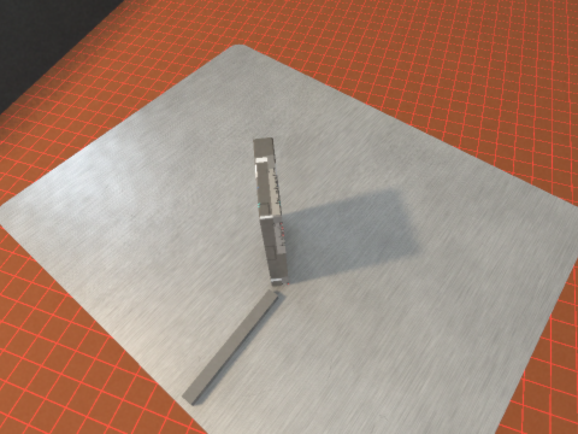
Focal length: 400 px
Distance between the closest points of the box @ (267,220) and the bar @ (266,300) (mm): 4 millimeters
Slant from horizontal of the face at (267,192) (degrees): 0 degrees
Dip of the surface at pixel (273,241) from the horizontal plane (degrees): 90 degrees
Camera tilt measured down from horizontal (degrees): 56 degrees
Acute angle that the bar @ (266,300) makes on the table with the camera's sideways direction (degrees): 53 degrees
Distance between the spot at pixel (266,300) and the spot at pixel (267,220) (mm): 82 millimeters
